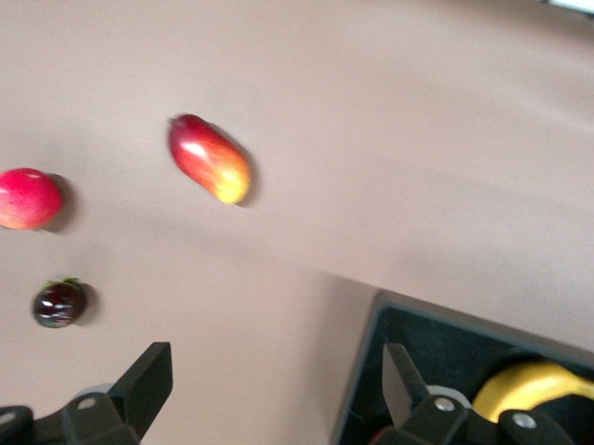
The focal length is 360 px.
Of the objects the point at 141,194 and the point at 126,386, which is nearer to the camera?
the point at 126,386

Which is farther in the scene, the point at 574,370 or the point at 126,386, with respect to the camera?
the point at 574,370

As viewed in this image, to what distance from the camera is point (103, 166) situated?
19.01 inches

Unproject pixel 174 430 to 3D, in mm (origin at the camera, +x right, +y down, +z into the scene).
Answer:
(-174, 282, 492)

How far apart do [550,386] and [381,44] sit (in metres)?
0.427

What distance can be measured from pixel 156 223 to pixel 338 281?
251 millimetres

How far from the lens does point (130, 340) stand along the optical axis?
0.493 m

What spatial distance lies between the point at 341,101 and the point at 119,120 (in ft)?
0.962

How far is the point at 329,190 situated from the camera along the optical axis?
1.448ft

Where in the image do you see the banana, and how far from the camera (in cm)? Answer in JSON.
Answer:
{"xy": [524, 384], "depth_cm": 38.9}

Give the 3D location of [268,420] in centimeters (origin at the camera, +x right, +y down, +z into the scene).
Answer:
(-4.1, 25.6, 47.1)

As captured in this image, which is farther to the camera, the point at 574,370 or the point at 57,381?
the point at 57,381

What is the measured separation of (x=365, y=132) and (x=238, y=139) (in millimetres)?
158

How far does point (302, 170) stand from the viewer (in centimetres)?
44.5

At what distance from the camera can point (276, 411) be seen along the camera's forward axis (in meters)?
0.469

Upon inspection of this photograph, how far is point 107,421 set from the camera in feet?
0.311

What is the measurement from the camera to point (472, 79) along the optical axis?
1.347 ft

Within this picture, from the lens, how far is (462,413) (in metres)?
0.100
